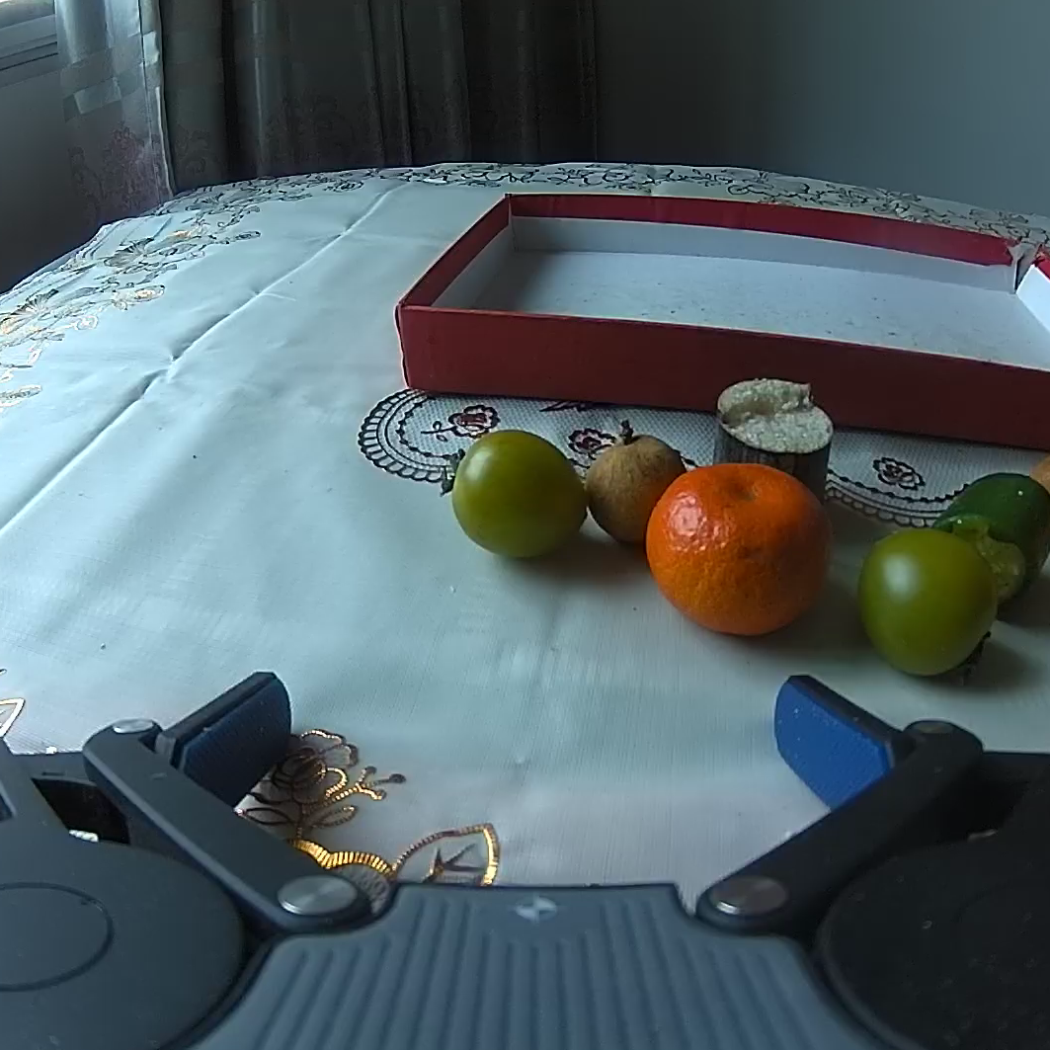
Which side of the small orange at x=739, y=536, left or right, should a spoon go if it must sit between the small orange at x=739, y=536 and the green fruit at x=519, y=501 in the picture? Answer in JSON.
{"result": "left"}
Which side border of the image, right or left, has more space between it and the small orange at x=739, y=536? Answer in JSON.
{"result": "left"}
